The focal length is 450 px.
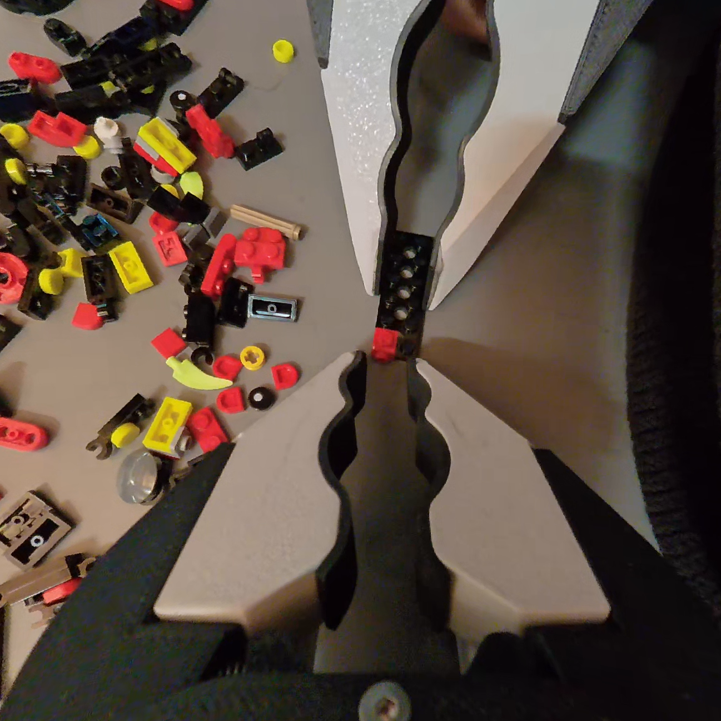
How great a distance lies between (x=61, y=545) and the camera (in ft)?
0.44

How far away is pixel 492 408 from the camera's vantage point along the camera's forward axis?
152 mm

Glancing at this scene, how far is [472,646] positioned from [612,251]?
0.525 ft

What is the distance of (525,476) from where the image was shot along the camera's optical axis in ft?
0.28

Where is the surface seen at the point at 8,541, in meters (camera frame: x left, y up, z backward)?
(0.100, -0.053, -0.132)

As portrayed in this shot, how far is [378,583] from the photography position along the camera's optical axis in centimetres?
13.2

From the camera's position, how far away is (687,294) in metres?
0.14

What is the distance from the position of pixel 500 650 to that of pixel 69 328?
0.516ft

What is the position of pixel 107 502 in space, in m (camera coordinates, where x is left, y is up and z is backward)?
(0.075, -0.044, -0.137)

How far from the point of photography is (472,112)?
0.626 feet

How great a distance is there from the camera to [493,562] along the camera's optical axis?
6.7cm

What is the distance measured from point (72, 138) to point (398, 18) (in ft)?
0.38

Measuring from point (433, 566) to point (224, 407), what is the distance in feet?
0.31

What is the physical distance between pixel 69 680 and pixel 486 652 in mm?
53

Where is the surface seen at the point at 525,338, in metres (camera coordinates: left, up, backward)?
(-0.061, 0.007, -0.161)

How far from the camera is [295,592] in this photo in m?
0.06

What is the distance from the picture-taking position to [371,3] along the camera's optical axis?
123 millimetres
